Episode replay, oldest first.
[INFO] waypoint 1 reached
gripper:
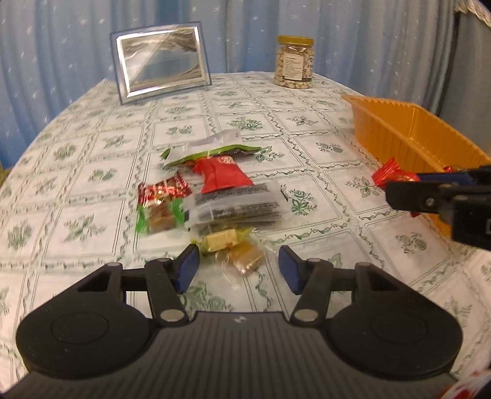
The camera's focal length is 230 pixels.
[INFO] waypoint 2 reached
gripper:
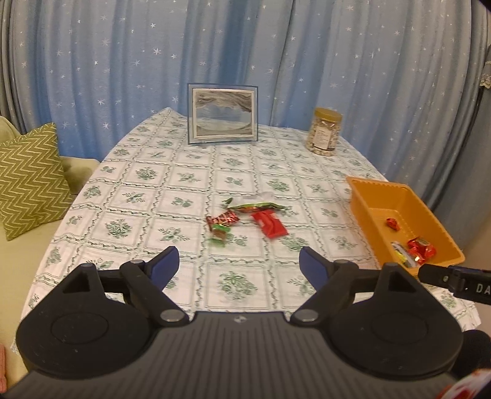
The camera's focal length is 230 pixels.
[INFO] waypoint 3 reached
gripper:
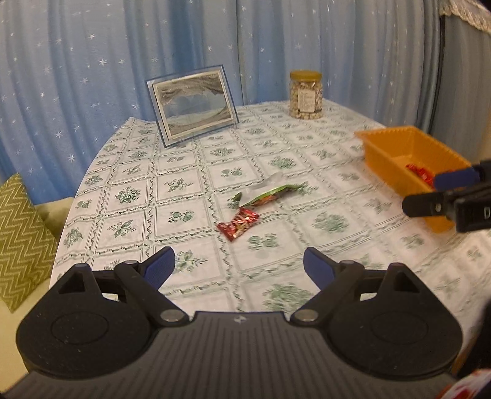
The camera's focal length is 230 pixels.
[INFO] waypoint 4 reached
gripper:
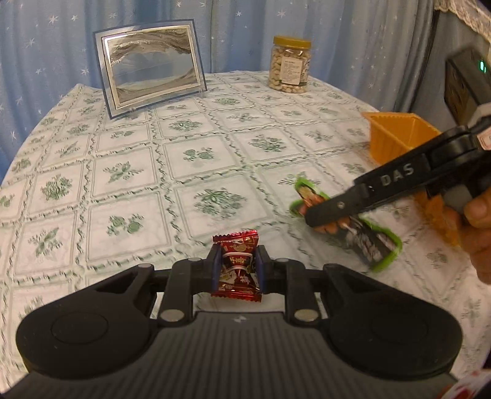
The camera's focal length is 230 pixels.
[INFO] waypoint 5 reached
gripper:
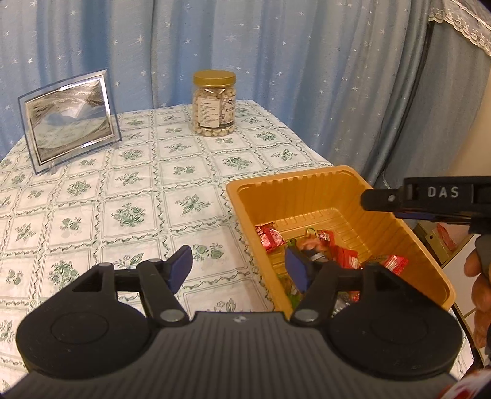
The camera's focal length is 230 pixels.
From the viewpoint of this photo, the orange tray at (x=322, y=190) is 33.9 centimeters away.
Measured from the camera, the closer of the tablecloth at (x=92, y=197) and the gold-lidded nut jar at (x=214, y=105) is the tablecloth.
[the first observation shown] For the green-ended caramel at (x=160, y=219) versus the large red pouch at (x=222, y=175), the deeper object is the large red pouch.
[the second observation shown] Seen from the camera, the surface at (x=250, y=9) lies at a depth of 66.9 centimeters.
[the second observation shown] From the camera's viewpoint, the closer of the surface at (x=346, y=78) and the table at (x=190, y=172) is the table at (x=190, y=172).
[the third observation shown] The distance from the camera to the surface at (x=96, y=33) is 52.5 centimeters.
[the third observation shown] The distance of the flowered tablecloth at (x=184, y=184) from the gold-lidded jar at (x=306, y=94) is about 43.5 centimeters.
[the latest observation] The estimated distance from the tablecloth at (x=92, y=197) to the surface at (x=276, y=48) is 77.5 centimeters.
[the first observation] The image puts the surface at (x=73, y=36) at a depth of 47.5 centimeters.
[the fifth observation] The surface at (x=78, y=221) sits 29.1 centimeters from the camera.
